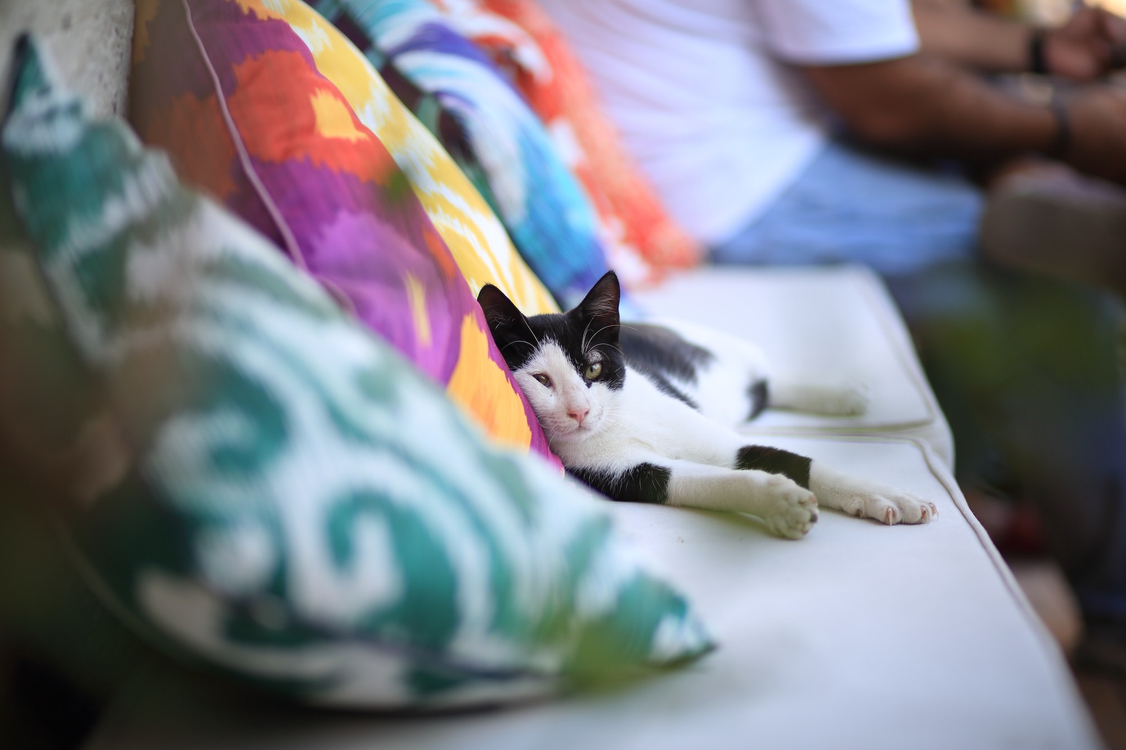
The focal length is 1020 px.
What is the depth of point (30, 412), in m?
0.408
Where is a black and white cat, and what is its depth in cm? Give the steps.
Position in the image: (677, 413)
Edges: (477, 299), (926, 521)
Span in the image = √((926 − 477)² + (521 − 299)²) = 501 px
Real span ≈ 33.0 cm
Distance = focal length × real span ÷ span in the image = 1020 × 33.0 ÷ 501 = 67.2 cm
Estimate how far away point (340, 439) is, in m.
0.393
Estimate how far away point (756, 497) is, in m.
0.576
